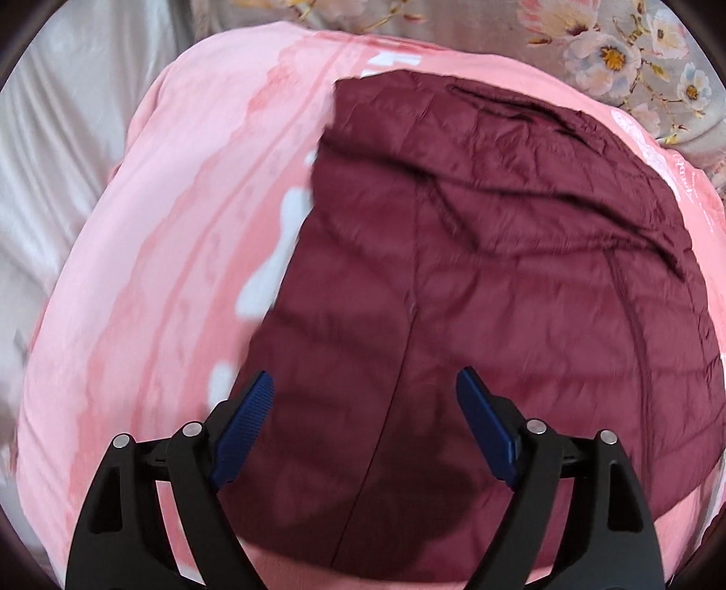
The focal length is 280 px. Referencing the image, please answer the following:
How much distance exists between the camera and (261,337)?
0.152m

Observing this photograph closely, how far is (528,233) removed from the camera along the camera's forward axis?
179 mm

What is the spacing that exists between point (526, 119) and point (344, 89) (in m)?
0.244

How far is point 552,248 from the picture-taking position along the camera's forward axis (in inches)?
6.80

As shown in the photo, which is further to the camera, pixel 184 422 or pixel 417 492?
pixel 184 422

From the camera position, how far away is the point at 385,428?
0.405 ft

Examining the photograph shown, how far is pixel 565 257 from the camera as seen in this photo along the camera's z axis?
0.168 meters

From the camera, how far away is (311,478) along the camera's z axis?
11.2 centimetres

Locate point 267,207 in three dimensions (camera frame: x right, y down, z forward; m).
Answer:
(-0.080, -0.073, 0.216)

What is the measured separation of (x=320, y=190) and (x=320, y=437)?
175 millimetres

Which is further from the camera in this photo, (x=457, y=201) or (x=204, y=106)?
(x=204, y=106)

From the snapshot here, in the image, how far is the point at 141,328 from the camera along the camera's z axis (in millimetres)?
169

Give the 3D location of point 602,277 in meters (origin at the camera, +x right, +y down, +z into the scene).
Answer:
(0.191, -0.014, 0.160)

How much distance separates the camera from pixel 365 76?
1.103 feet

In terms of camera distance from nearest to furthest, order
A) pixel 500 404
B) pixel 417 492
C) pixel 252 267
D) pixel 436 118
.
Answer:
pixel 500 404
pixel 417 492
pixel 252 267
pixel 436 118

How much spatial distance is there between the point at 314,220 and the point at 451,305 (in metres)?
0.112

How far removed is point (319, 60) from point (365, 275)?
399 mm

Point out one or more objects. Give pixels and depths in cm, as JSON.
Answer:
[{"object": "pink blanket", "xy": [182, 254], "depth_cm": 19.8}, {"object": "maroon quilted puffer jacket", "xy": [499, 254], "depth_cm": 17.0}]
